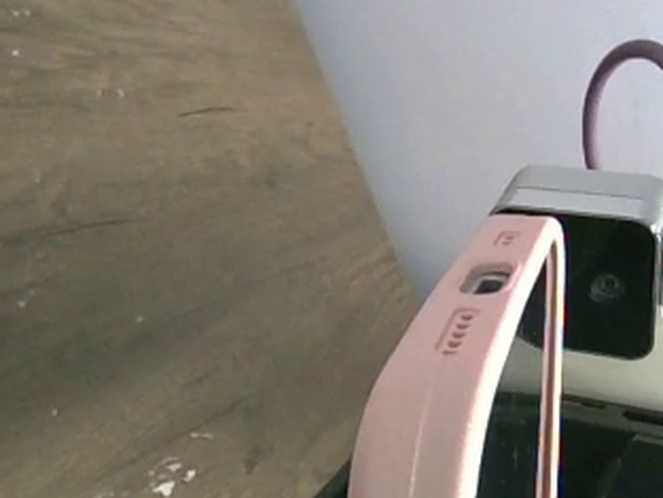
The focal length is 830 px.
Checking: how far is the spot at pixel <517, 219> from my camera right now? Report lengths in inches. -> That's 5.2 in.
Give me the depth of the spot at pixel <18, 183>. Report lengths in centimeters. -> Roughly 40.0 cm.
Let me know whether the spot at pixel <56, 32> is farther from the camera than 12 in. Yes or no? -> yes
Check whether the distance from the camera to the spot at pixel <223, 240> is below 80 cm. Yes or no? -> yes
